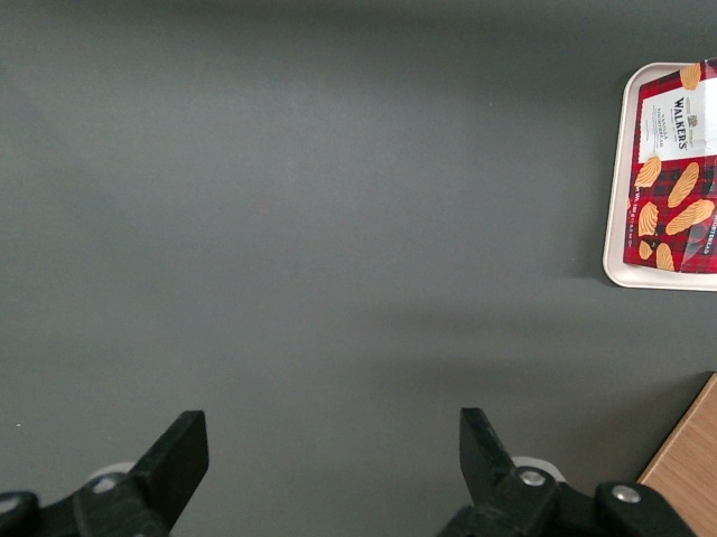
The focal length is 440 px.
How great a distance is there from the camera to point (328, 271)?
1.851ft

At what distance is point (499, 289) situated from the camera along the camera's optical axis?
0.559 m

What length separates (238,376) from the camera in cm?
59.4

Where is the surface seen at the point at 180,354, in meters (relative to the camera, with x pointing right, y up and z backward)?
(-0.247, -0.109, -0.592)

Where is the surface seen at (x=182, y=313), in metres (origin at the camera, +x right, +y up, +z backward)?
(-0.242, -0.053, -0.583)

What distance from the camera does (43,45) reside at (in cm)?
53.4

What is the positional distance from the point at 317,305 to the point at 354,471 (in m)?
0.244

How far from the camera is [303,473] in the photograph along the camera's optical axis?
614 mm

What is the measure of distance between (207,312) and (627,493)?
55.4 cm

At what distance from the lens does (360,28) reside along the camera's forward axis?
0.516 metres

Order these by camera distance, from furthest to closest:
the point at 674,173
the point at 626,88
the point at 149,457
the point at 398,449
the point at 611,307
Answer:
the point at 398,449 > the point at 611,307 > the point at 626,88 > the point at 674,173 > the point at 149,457

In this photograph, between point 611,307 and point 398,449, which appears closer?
point 611,307

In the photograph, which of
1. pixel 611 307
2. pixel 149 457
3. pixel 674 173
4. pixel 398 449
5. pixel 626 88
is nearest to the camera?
pixel 149 457

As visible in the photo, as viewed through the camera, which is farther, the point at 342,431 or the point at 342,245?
the point at 342,431

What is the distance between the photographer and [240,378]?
0.594 meters

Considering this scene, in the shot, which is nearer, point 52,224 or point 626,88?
point 626,88

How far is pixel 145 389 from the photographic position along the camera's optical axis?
0.603m

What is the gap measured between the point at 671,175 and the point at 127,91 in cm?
64.7

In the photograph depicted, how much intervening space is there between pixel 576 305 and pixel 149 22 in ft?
2.094

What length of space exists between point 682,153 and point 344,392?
0.482 meters

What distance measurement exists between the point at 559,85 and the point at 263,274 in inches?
17.04

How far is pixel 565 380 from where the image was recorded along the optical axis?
575mm

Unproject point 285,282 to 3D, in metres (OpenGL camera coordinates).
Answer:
(-0.100, -0.011, -0.569)
